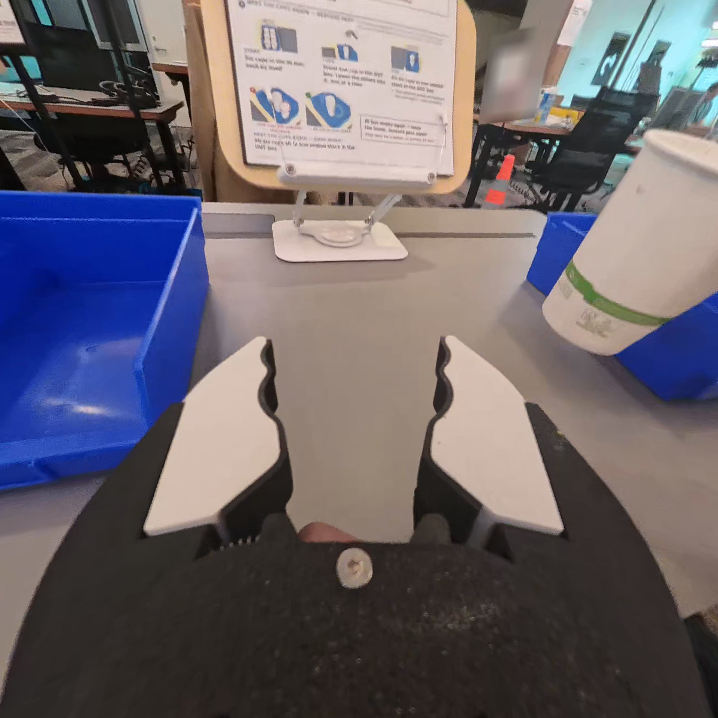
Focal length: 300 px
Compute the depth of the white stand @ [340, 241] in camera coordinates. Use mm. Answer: 524 mm.
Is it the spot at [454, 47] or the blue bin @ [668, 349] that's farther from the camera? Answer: The spot at [454, 47].
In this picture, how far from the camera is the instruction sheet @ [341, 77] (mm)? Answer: 367 mm.
